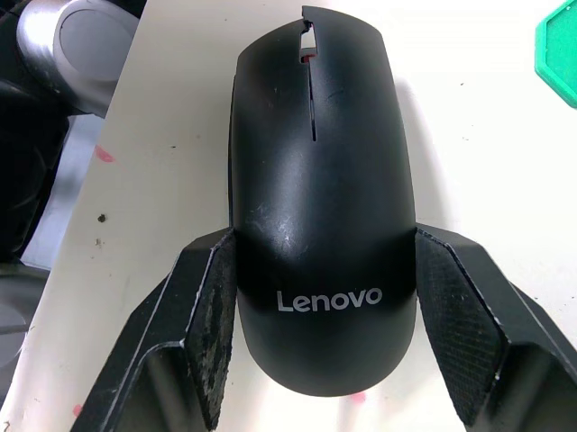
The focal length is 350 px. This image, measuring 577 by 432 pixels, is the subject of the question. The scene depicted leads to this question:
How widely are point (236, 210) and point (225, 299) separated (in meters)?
0.03

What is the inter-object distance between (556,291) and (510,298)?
0.08m

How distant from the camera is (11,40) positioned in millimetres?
252

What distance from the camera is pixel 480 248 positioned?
0.07 metres

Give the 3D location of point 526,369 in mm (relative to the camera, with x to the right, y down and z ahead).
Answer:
(37, 24, 55)

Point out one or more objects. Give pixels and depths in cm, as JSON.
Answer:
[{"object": "smooth mouse cover", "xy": [315, 162], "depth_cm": 9.1}]

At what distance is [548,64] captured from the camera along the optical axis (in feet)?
0.44

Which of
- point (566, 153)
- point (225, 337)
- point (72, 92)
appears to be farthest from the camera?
point (72, 92)

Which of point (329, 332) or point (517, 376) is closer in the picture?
point (517, 376)

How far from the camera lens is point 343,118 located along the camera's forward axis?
9.6 centimetres

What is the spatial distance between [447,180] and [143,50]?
13.4 cm

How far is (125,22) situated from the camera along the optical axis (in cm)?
27.3

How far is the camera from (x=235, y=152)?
0.11 meters

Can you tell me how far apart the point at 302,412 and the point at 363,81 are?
4.33 inches

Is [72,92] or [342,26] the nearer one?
[342,26]

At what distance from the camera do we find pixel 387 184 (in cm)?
9.3

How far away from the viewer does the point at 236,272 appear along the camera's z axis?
0.308ft

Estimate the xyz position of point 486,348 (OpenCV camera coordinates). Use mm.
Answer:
(33, 22, 59)
